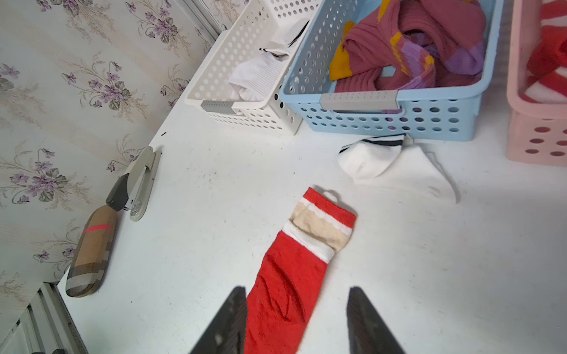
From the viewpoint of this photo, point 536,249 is 0.189 m away.
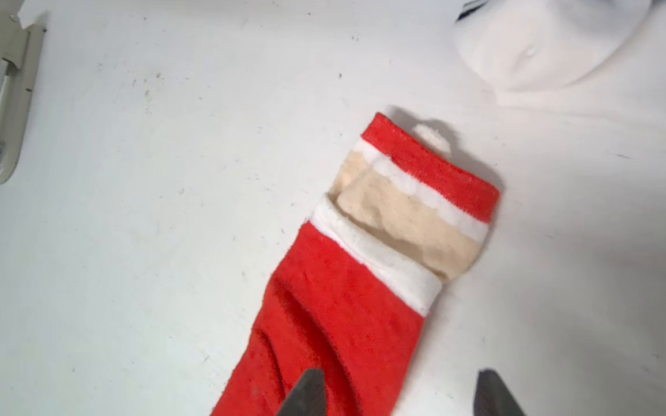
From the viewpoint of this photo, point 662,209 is 0.123 m away.
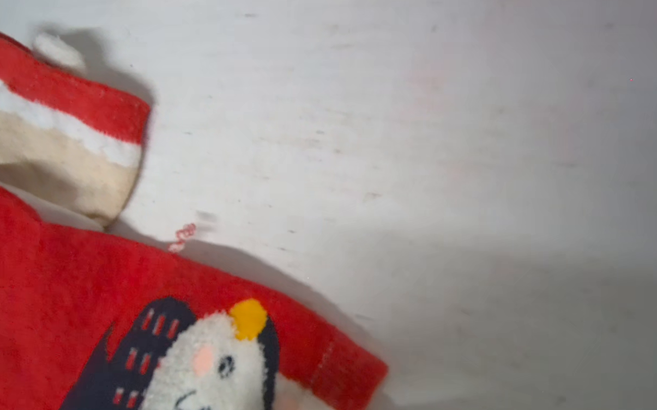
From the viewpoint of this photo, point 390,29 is 0.106 m away.
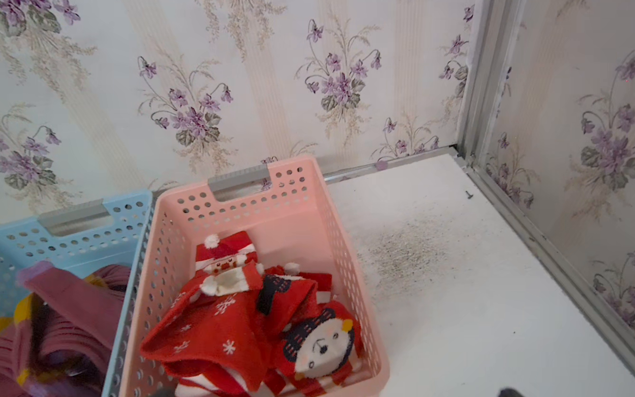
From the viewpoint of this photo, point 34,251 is 0.443 m away.
